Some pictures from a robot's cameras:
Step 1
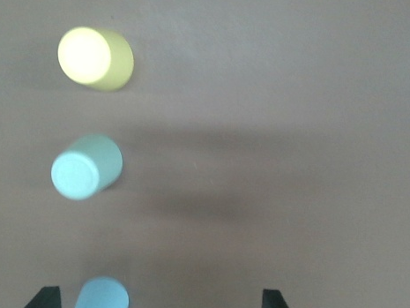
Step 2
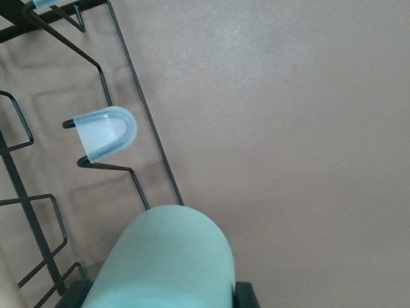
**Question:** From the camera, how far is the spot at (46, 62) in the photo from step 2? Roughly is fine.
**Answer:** The spot at (46, 62) in the photo from step 2 sits about 29cm away.

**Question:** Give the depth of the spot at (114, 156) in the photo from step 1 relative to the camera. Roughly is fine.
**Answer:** Depth: 44cm.

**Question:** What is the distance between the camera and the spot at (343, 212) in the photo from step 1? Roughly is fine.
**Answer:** About 48cm.

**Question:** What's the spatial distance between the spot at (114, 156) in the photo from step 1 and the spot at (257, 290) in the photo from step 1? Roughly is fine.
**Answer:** Estimated: 29cm.

